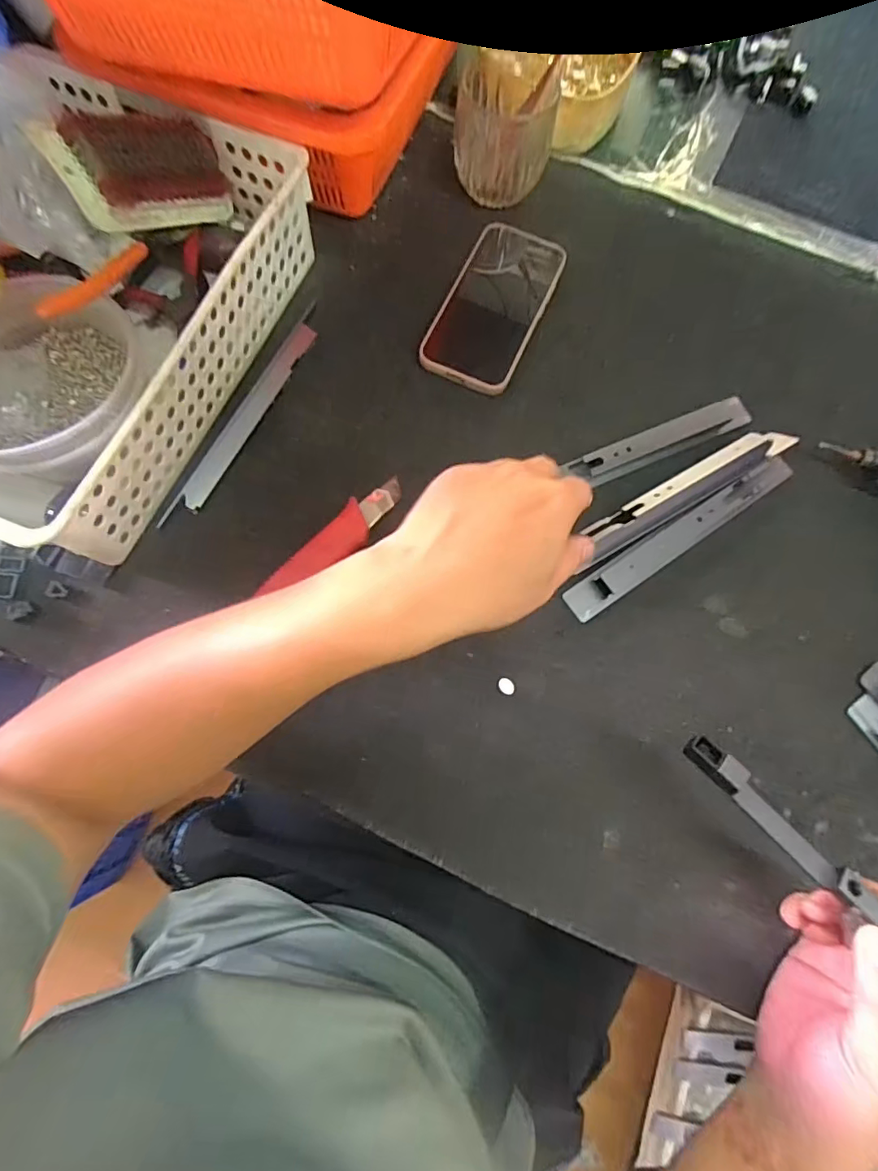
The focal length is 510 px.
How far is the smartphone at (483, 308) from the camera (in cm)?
44.1
